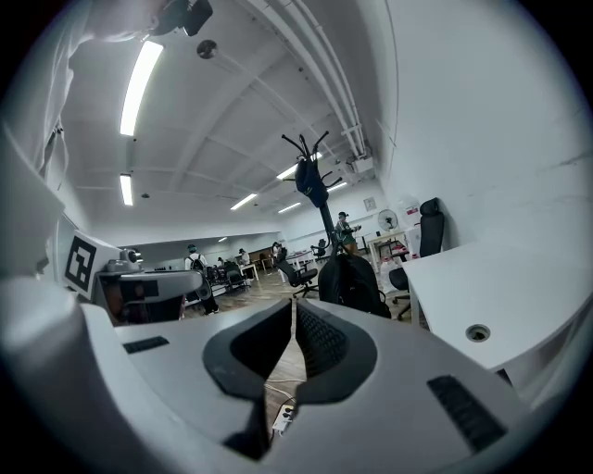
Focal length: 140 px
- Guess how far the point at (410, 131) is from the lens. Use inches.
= 40.0
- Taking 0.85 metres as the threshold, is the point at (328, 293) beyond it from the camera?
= no
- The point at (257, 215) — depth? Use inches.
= 234.4
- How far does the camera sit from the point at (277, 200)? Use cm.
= 603.9
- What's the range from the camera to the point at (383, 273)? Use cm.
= 192.2
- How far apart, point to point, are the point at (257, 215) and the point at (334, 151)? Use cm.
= 397.3
